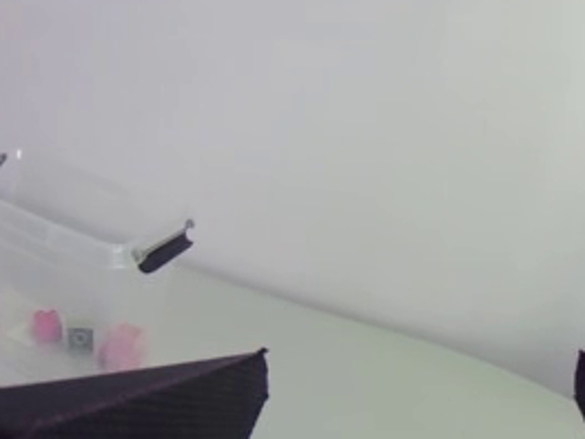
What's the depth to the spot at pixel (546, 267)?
75.4 cm
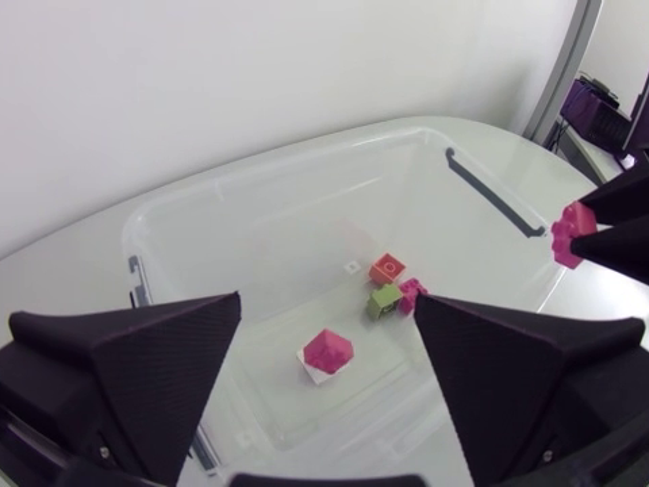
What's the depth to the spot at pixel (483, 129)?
69.5 cm
